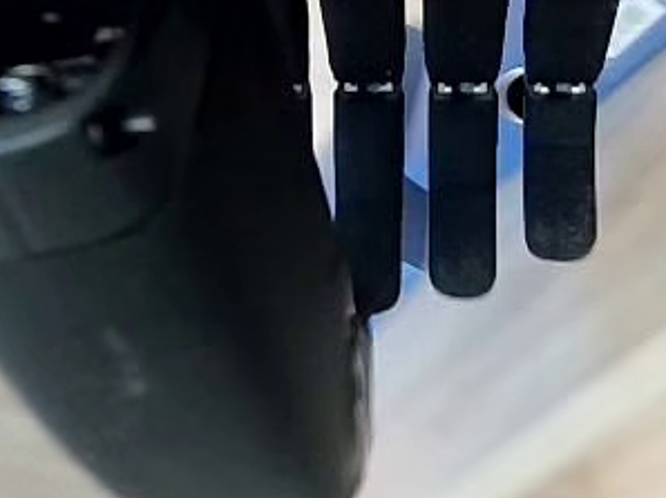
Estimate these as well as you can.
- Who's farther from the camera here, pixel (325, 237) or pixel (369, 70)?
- pixel (369, 70)
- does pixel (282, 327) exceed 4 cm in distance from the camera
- yes
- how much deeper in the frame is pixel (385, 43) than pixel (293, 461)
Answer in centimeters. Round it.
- 5 cm
